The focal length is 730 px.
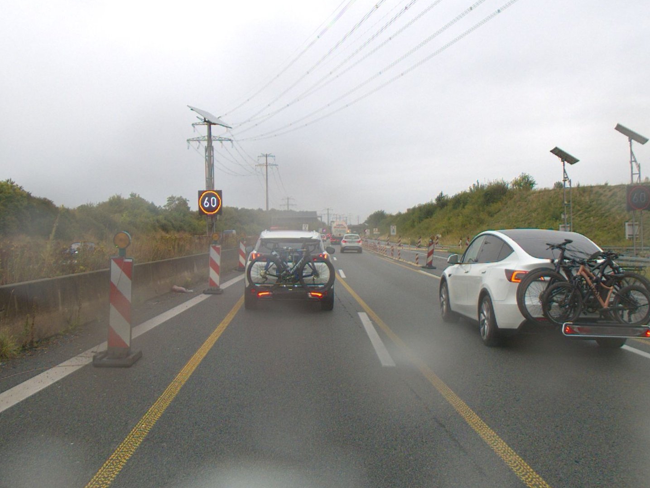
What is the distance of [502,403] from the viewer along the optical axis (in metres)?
6.75

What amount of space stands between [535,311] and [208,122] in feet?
89.2

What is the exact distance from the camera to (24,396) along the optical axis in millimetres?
6665

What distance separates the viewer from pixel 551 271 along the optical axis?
9106 millimetres

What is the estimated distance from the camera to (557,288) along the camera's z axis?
29.9 feet

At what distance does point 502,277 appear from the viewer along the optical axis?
32.7 ft

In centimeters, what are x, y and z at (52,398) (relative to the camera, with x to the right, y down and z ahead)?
(-250, 135, 664)

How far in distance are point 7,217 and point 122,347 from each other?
68.9m

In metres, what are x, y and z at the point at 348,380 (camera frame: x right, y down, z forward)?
(0.24, 1.37, 7.79)

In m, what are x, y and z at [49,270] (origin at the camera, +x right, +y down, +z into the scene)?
(-4.76, 0.43, 12.44)

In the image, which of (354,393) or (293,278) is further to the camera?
(293,278)

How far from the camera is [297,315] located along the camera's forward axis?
532 inches

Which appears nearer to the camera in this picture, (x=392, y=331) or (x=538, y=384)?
(x=538, y=384)

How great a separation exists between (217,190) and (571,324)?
26928 millimetres

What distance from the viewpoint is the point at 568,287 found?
8.97m

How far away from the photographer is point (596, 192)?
7600 cm

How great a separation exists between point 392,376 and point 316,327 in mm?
3955

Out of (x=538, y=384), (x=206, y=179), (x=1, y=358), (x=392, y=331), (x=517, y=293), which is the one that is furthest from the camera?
(x=206, y=179)

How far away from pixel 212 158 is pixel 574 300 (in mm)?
27496

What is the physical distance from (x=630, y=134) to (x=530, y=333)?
1166 inches

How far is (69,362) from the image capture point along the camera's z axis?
27.7ft

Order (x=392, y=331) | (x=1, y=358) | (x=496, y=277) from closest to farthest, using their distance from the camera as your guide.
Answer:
(x=1, y=358) < (x=496, y=277) < (x=392, y=331)
